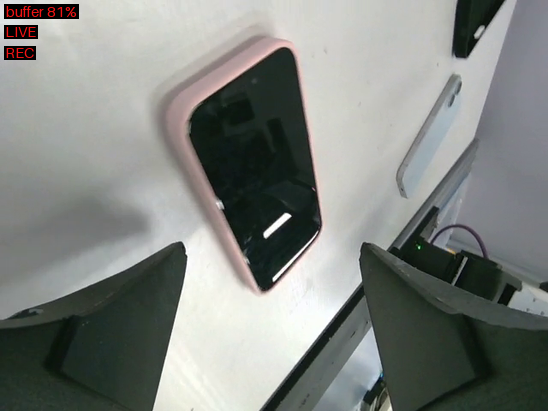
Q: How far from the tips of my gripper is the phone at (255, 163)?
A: The gap is 1.9 inches.
